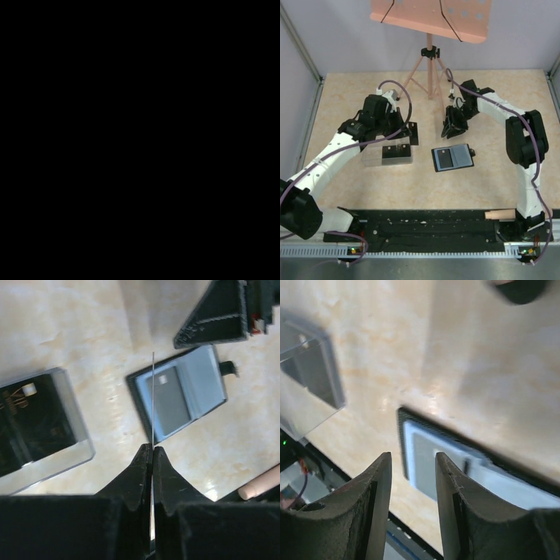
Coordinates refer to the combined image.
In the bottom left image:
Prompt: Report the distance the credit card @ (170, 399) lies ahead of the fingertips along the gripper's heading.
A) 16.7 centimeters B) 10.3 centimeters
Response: A)

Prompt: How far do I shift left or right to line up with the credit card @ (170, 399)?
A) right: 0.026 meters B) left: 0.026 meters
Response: A)

